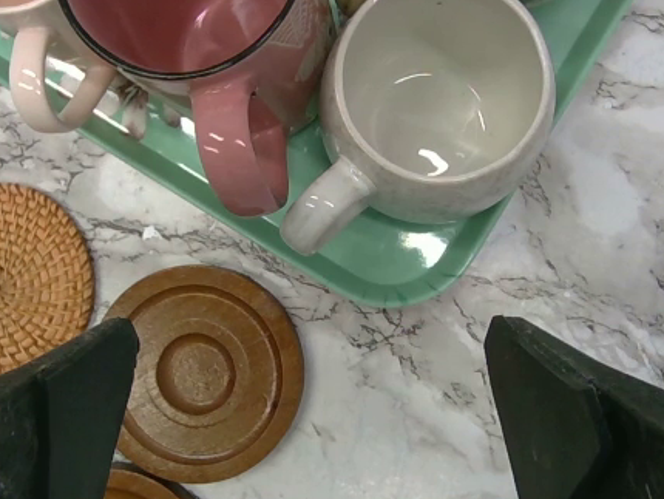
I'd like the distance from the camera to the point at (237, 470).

approx. 301 millimeters

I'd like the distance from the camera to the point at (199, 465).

approx. 303 millimeters

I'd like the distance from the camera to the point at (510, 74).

approx. 245 millimeters

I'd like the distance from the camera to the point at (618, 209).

approx. 296 millimeters

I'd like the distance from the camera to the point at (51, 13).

approx. 237 millimeters

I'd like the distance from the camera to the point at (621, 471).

approx. 81 millimeters

